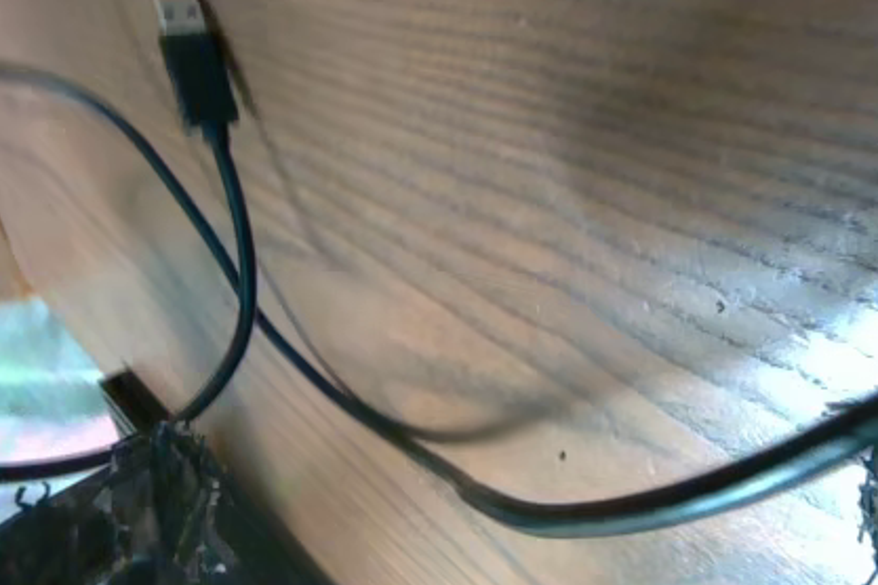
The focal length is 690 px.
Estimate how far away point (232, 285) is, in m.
0.264
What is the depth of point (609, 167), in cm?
11.1
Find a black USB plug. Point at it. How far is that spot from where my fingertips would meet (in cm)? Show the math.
Where the fingertips would meet: at (529, 494), depth ~ 9.5 cm
Black USB plug: at (188, 43), depth ~ 19.3 cm
Forward = object depth - fingertip depth = 19.3 - 9.5 = 9.8 cm
Right of the fingertips ~ -9.7 cm
Down from the fingertips ~ -9.2 cm
Total distance = sqrt(forward**2 + right**2 + down**2) = sqrt(9.8**2 + (-9.7)**2 + (-9.2)**2) = 16.6 cm
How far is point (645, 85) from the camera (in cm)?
10.1
